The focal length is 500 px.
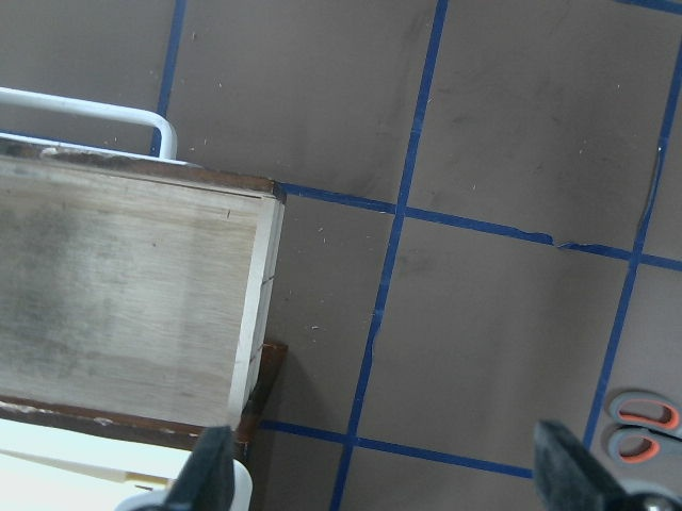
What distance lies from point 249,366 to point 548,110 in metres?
0.369

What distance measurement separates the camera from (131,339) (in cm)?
36.1

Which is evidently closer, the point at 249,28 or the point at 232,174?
the point at 232,174

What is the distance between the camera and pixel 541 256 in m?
0.488

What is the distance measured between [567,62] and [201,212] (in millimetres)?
371

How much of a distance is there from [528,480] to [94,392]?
0.421 meters

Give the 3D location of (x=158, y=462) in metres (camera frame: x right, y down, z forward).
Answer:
(-0.101, 0.113, 0.271)

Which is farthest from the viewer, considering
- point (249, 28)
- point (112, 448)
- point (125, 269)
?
point (249, 28)

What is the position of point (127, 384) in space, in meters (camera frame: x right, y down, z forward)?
(-0.158, 0.094, 0.362)

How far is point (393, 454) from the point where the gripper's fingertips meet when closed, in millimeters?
374

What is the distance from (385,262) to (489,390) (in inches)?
6.60

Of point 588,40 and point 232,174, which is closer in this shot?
point 232,174

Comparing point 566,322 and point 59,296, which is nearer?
point 59,296

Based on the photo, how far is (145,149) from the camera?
1.565 feet

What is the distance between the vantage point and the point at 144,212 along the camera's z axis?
356 mm

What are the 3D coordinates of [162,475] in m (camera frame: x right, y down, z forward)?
(-0.097, 0.118, 0.268)

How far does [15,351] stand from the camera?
360mm

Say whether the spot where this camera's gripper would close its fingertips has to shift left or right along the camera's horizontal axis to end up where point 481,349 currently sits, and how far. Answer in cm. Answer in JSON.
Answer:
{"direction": "right", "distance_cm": 12.7}

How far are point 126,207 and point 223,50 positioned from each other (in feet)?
0.662

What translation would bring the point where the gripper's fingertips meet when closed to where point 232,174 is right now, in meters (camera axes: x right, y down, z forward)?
(-0.078, -0.108, 0.135)

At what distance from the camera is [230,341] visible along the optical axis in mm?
362

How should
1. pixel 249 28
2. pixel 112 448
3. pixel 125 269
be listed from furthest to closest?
pixel 249 28
pixel 125 269
pixel 112 448

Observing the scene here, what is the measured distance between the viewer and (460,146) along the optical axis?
0.479 metres

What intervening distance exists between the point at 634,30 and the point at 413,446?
46.1 centimetres

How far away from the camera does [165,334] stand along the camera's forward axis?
36.1 cm

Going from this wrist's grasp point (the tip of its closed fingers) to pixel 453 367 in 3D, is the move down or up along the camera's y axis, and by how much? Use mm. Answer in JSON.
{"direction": "down", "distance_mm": 53}

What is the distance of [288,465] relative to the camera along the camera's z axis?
503 mm
